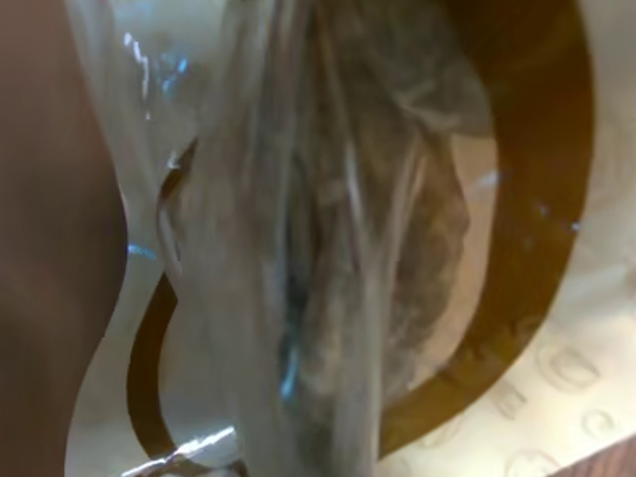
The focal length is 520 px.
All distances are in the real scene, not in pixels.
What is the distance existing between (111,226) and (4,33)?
5.3 cm

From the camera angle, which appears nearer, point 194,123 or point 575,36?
point 575,36

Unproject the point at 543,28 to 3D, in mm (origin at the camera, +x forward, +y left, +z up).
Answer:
(93, -42, 39)

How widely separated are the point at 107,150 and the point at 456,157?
0.085 meters

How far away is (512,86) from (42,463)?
17.7cm

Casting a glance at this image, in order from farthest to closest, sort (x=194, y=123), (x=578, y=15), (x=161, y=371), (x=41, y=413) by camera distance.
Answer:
(x=41, y=413)
(x=161, y=371)
(x=194, y=123)
(x=578, y=15)

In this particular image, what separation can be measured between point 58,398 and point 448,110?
0.141 metres

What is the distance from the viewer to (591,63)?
9.2 centimetres

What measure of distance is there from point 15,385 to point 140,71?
0.356 feet

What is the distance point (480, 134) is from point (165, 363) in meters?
0.097

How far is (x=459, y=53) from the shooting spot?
99 millimetres

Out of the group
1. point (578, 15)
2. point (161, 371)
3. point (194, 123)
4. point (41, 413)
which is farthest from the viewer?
point (41, 413)

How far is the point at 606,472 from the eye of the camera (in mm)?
114

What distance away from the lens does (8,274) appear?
154 mm

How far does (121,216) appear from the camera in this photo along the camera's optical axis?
13.6 cm

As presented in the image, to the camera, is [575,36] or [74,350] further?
[74,350]

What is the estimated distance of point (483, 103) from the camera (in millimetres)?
101

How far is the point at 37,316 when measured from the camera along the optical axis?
6.12 inches

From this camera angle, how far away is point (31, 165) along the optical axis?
141mm

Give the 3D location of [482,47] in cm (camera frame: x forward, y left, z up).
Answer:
(9.8, -3.1, 3.6)

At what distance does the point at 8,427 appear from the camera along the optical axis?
17.2 cm

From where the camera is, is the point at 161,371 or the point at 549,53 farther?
the point at 161,371

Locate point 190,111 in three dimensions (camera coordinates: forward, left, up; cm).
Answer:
(11.7, 2.8, 2.8)
